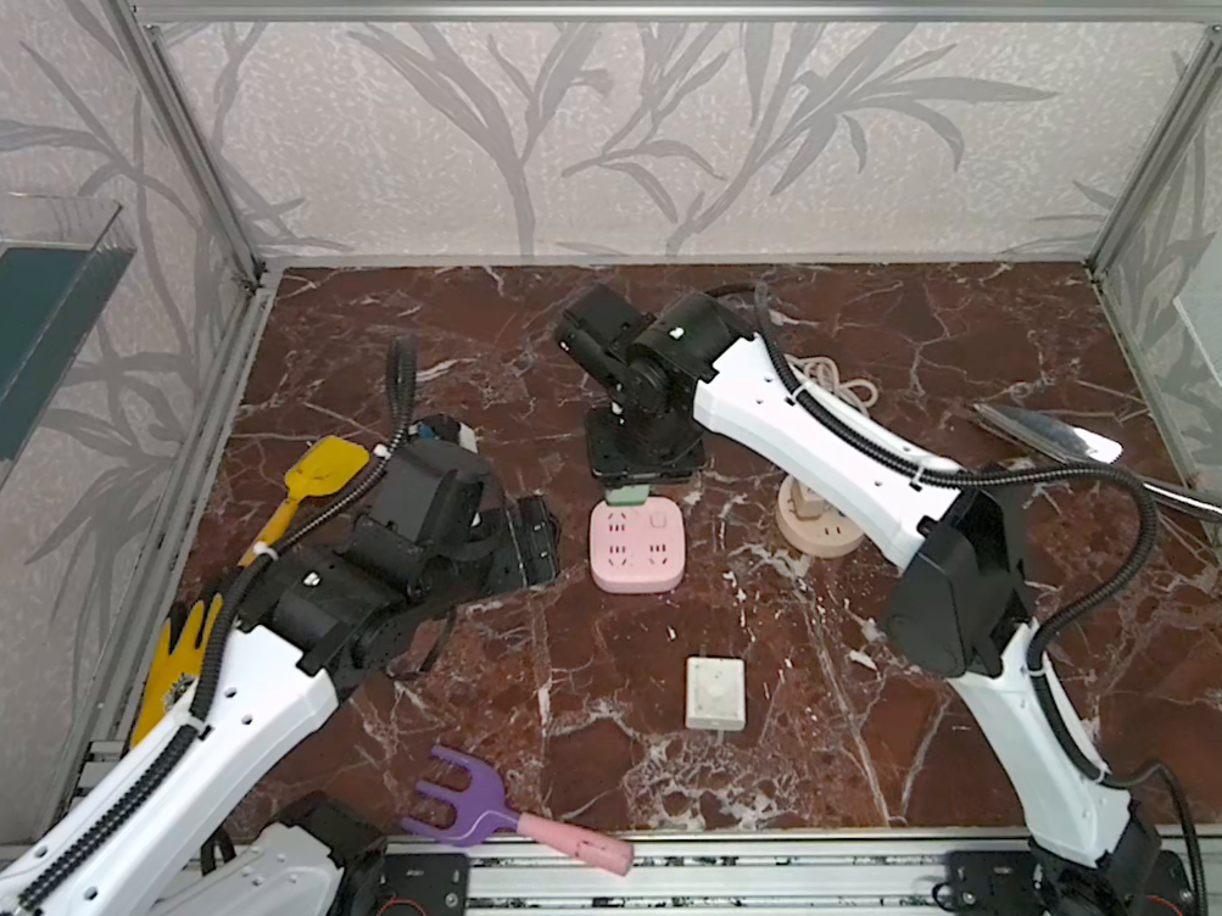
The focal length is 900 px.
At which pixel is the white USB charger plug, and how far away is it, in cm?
(714, 690), 84.4 cm
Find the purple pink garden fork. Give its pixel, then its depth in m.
(481, 816), 0.780 m
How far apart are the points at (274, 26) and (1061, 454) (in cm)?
101.9
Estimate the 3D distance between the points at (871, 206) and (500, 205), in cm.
50.7
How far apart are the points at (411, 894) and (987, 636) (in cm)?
52.5
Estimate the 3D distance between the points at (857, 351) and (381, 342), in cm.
61.1
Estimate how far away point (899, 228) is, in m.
1.256
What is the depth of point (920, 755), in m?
0.833
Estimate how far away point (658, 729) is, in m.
0.846
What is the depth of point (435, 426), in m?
0.704
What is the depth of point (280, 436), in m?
1.061
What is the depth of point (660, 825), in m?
0.798
